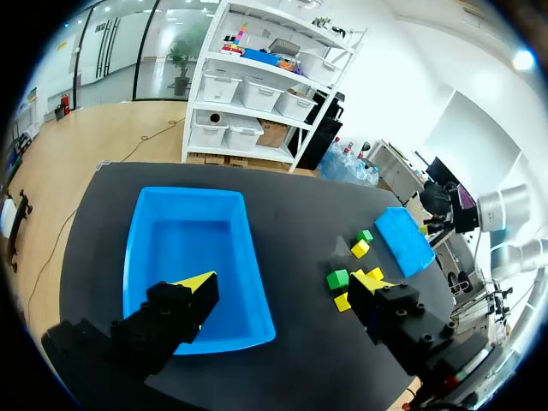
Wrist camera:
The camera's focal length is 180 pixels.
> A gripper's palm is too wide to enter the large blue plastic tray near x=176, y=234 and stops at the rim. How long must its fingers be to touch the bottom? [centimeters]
6.8 cm
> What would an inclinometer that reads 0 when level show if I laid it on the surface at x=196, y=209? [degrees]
88 deg
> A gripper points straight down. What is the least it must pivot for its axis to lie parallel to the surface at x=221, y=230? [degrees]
88 deg
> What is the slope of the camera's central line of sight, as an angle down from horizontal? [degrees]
42 deg
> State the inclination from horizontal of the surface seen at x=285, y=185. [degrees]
0 deg
